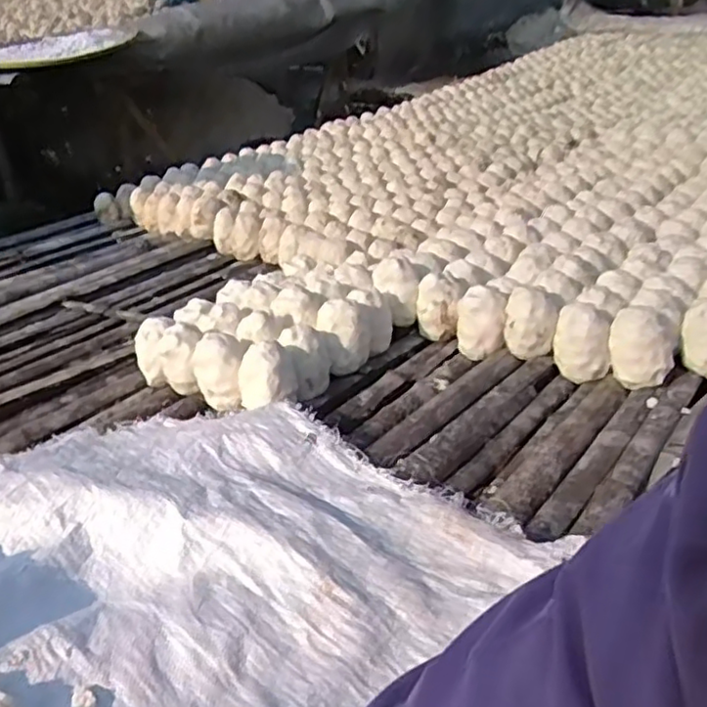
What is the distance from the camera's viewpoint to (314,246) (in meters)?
1.297

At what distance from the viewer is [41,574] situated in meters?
0.690

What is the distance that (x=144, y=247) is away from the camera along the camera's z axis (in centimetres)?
153.9

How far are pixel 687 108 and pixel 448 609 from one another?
1962 millimetres

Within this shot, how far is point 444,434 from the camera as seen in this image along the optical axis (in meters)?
0.852

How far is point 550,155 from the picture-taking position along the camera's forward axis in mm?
1683

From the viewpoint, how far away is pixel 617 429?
86.9cm

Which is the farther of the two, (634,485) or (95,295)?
(95,295)

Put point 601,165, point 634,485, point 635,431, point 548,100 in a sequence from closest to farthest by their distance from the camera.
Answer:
point 634,485, point 635,431, point 601,165, point 548,100

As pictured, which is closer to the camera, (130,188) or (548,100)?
(130,188)

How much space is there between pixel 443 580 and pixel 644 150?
4.530ft

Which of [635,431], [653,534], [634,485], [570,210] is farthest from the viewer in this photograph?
[570,210]

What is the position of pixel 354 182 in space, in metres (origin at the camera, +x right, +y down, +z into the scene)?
(0.002, -0.415, 1.635)

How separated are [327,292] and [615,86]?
1.801m

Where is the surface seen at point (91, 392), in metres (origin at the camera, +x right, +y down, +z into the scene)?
(-0.411, 0.061, 1.059)

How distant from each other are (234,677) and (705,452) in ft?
1.723

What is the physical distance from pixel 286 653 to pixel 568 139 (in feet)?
5.309

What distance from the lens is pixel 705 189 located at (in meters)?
1.417

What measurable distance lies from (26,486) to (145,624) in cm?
22.9

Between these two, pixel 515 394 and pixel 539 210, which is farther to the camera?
pixel 539 210

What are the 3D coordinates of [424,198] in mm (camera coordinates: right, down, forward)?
(157, -342, 1483)

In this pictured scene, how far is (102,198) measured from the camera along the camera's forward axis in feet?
5.553

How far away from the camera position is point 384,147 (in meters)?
1.866
